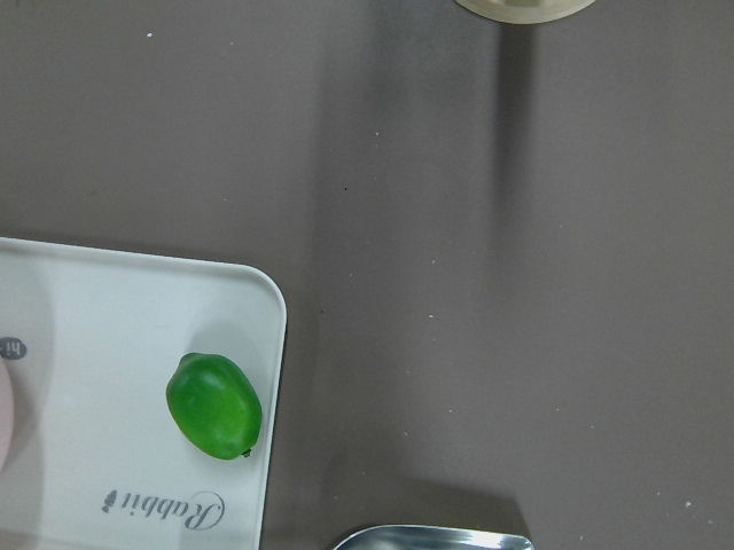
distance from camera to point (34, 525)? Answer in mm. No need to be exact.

376

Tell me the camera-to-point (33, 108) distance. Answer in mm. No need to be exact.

390

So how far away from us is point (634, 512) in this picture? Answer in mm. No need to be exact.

342

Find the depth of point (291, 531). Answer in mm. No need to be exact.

362

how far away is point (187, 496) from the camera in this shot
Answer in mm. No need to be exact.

367

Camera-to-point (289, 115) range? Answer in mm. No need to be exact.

373

